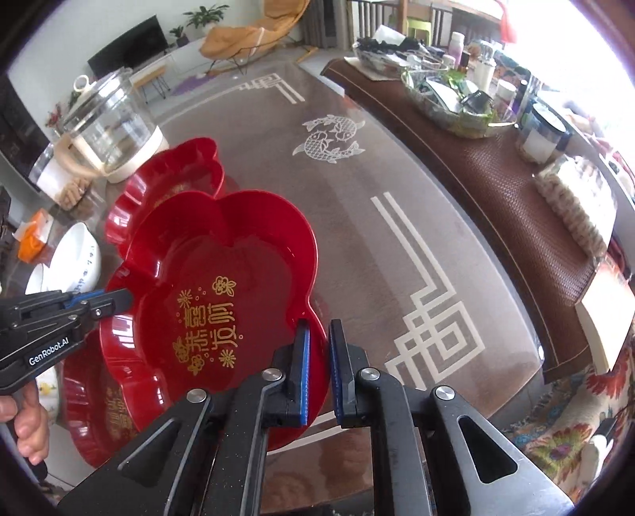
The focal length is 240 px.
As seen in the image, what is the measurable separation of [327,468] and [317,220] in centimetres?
22.4

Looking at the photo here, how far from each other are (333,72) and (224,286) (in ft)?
2.290

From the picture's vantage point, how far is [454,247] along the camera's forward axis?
20.7cm

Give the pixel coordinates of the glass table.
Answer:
[397, 246]

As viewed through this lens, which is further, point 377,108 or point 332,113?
point 377,108

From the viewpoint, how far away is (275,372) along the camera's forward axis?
0.248 ft

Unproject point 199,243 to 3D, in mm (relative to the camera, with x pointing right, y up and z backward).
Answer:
(-91, 15, -178)

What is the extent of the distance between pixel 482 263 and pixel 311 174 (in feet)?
0.671

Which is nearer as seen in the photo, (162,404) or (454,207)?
(162,404)

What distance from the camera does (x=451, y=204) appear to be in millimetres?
226

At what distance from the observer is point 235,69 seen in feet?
4.759

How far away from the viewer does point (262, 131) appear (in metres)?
0.313

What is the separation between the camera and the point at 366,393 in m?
0.070

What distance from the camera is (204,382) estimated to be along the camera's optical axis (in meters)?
0.144

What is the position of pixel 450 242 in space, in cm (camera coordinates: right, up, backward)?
(13.1, 2.0, -21.0)

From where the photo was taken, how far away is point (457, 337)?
0.174 meters

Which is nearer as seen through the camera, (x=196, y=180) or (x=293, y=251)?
(x=293, y=251)

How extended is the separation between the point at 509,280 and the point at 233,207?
25.5 cm
